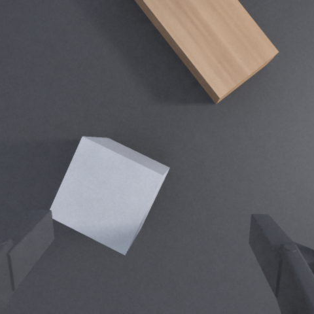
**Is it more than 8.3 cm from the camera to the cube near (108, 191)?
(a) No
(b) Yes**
b

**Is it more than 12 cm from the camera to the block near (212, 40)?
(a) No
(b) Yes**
b

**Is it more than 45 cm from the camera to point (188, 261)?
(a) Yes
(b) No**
b

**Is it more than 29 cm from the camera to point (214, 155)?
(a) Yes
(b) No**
b

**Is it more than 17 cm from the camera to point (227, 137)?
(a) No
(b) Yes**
b

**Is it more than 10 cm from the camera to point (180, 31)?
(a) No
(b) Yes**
b

